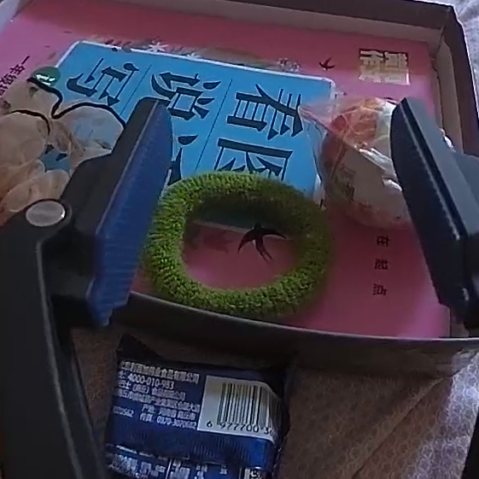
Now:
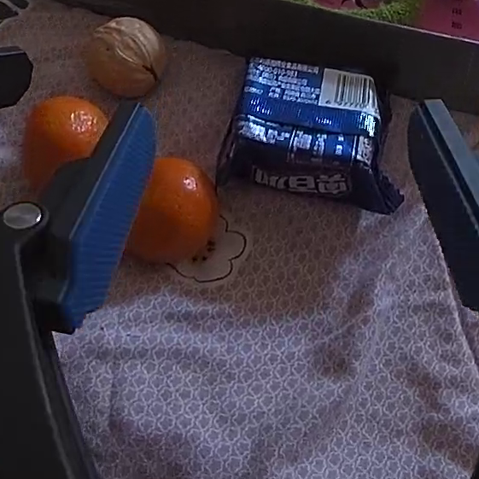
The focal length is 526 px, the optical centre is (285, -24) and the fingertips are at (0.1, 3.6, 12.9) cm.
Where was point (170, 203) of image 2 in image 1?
out of view
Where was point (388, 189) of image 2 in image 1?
out of view
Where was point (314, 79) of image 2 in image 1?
[194, 392]
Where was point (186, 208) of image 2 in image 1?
out of view
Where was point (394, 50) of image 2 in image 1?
[292, 341]
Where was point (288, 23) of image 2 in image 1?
[161, 317]
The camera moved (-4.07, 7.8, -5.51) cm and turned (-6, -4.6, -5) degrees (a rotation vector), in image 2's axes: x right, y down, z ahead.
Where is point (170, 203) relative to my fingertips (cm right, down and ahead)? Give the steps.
Same point in image 1: out of view, so can't triangulate
Depth by eye ≈ 15.6 cm
Right of the camera ≈ -3.7 cm
Down from the camera ≈ 7.3 cm
Offset = (right, down, depth) − fingertips = (-3.7, 7.3, 15.6) − (0.1, 3.6, 12.9) = (-3.8, 3.7, 2.7) cm
Between the fingers? no
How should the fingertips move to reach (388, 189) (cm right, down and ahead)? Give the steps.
Same point in image 1: out of view, so can't triangulate
Depth by eye ≈ 16.7 cm
Right of the camera ≈ 3.5 cm
Down from the camera ≈ 7.3 cm
Offset = (right, down, depth) − fingertips = (3.5, 7.3, 16.7) − (0.1, 3.6, 12.9) = (3.4, 3.7, 3.8) cm
Between the fingers? no
